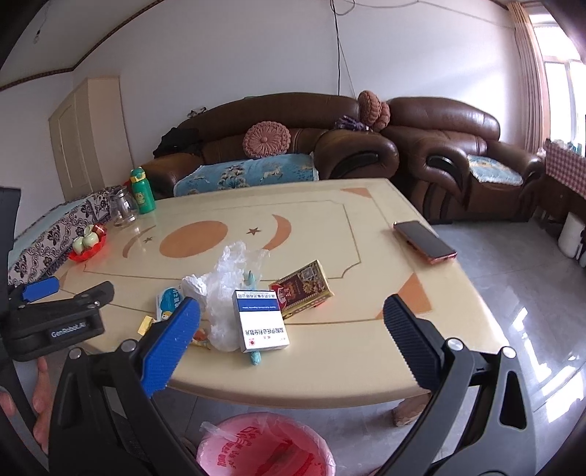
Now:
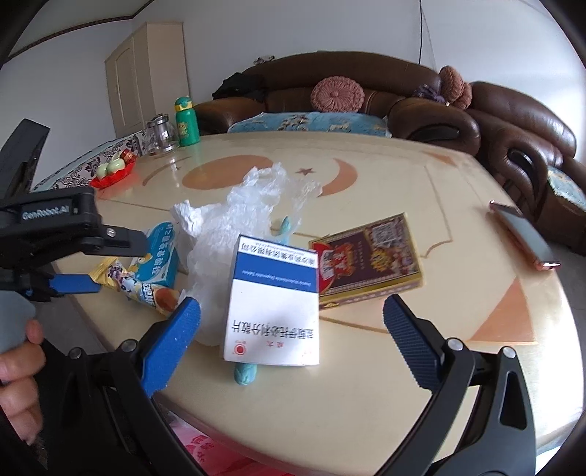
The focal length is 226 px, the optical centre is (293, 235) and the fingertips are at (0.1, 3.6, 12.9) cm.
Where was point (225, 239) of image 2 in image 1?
[225, 293]
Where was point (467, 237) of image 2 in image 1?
[373, 256]
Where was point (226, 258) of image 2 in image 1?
[228, 303]
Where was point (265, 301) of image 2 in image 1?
[256, 319]
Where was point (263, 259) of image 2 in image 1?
[250, 299]
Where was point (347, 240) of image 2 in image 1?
[289, 280]
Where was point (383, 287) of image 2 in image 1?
[311, 300]
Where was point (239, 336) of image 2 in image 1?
[250, 336]
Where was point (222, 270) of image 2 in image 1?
[228, 310]
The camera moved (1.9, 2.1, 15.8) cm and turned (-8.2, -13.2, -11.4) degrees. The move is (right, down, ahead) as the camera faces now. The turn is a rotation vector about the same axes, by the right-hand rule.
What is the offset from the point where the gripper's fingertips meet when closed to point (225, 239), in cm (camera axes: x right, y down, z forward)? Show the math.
Same point in image 1: (225, 293)
Lens distortion: too large to triangulate
Depth by eye ~ 17.6 cm
Right of the camera ~ -5.5 cm
Down from the camera ~ 0.3 cm
Offset = (right, down, depth) - fingertips = (-5.5, 0.3, 17.6) - (0.1, 3.6, 12.9) = (-5.6, -3.3, 4.7) cm
Would the fingertips close on that exact spot? no
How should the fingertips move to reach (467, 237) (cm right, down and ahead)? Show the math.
Same point in image 1: (373, 256)
Lens distortion: too large to triangulate
Depth by eye ~ 23.6 cm
Right of the camera ~ 23.3 cm
Down from the camera ~ 0.3 cm
Offset = (right, down, depth) - fingertips = (23.3, 0.3, 23.6) - (0.1, 3.6, 12.9) = (23.2, -3.3, 10.7) cm
Would the fingertips close on that exact spot? no
